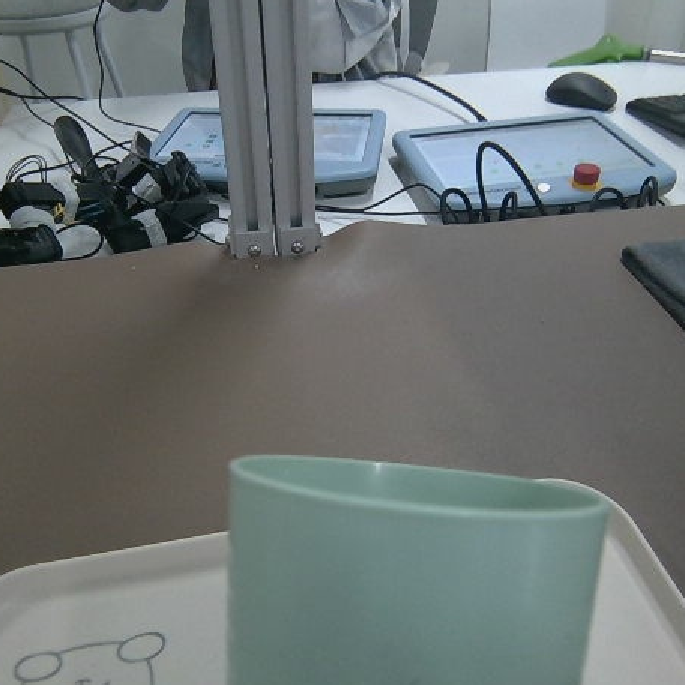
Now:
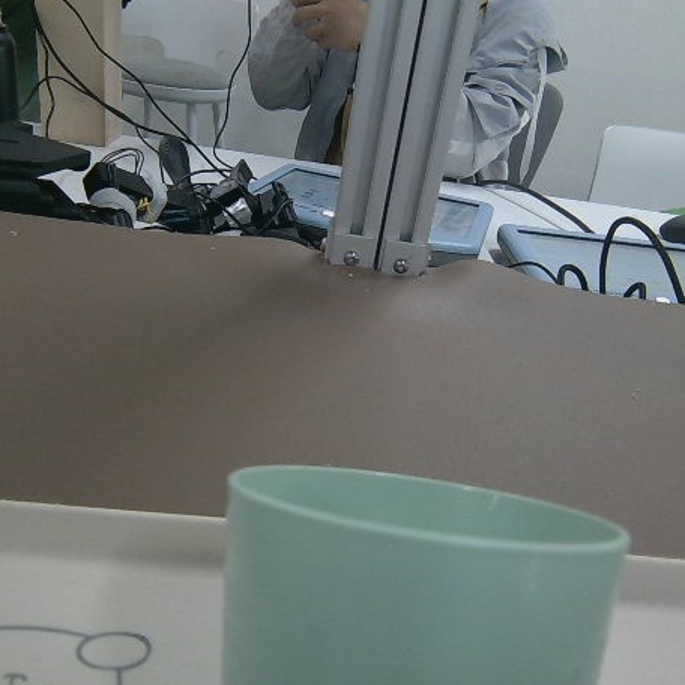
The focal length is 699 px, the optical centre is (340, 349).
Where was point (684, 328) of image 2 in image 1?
[539, 244]
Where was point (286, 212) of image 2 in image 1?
[192, 179]
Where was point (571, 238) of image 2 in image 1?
[460, 132]
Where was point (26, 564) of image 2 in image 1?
[65, 602]
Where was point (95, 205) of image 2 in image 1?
[15, 227]
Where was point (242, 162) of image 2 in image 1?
[138, 132]
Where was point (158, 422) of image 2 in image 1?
[128, 460]
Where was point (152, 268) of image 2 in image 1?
[86, 304]
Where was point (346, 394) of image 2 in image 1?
[268, 393]
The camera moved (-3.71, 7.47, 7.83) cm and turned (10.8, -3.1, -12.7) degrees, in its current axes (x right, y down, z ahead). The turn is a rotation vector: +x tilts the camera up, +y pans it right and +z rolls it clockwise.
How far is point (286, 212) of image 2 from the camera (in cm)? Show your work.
Match in image 1: (192, 179)
Lens distortion: small
With the camera's turn undone = (192, 179) rotated by (-10.8, 3.1, 12.7) degrees = (260, 291)
Disparity in y = 291 - 212 = 79 px
Pixels from centre = 291 - 349 = -58 px
Depth = (focal length * move down - pixels from centre * move ahead) / disparity = (699 * 7.47 - (-58) * 7.83) / 79 = (5221.53 - (-454.14)) / 79 = 5675.67 / 79 = 71.8 cm
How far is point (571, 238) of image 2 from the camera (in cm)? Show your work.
Match in image 1: (460, 132)
Lens distortion: small
With the camera's turn undone = (460, 132) rotated by (-10.8, 3.1, 12.7) degrees = (524, 302)
Disparity in y = 302 - 238 = 64 px
Pixels from centre = 302 - 349 = -47 px
Depth = (focal length * move down - pixels from centre * move ahead) / disparity = (699 * 7.47 - (-47) * 7.83) / 64 = (5221.53 - (-368.01)) / 64 = 5589.54 / 64 = 87.3 cm
